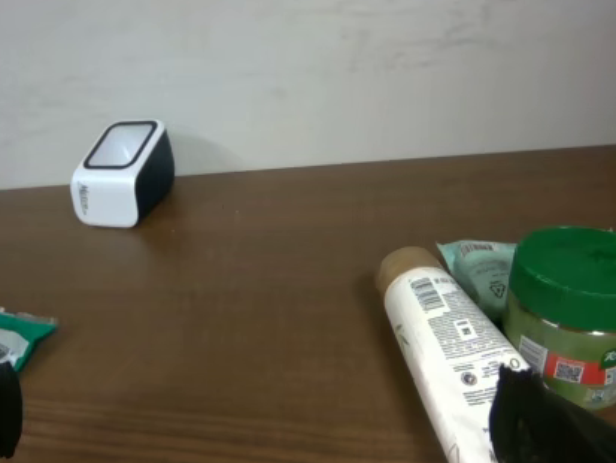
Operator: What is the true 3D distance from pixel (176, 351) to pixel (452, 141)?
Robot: 16.9 inches.
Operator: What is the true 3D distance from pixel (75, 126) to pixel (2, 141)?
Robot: 4.7 inches.
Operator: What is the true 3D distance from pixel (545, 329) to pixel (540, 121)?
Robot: 16.0 inches.
